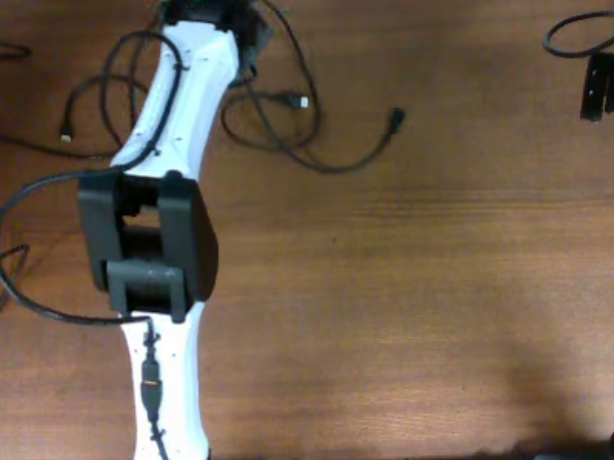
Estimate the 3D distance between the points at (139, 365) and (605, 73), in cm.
52.8
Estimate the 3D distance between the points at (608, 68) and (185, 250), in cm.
45.0
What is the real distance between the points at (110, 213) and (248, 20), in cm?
24.3
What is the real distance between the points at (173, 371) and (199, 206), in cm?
16.5
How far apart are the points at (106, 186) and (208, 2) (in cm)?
22.1
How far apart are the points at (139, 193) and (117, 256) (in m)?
0.05
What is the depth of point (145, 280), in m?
0.58
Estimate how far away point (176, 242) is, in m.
0.56
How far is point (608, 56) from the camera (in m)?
0.71
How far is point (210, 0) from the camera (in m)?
0.67
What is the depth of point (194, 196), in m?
0.55
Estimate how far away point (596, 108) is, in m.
0.71
